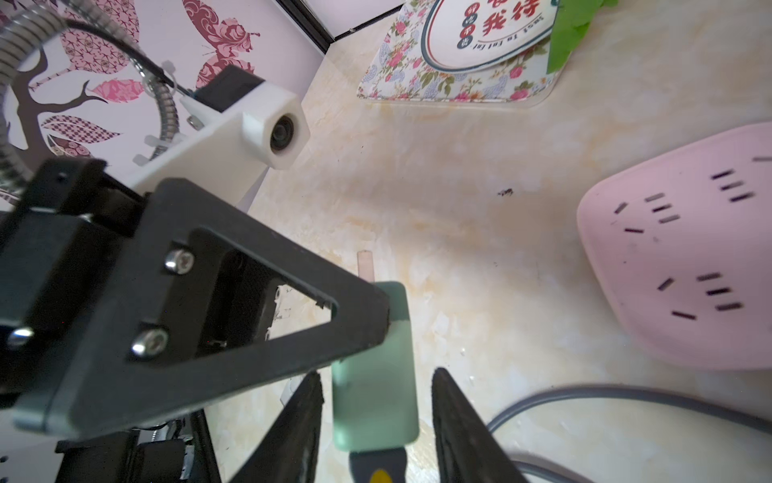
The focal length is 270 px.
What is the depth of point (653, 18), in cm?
20.0
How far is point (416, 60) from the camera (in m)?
0.380
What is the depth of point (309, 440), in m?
0.079
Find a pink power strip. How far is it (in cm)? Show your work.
Location: (676, 220)
Edges: (674, 150), (674, 363)
Span in pixels = 363 − 150 = 213 px
Real span ≈ 10.1 cm
Distance = focal length × real span / span in pixels = 270 × 10.1 / 213 = 12.8 cm
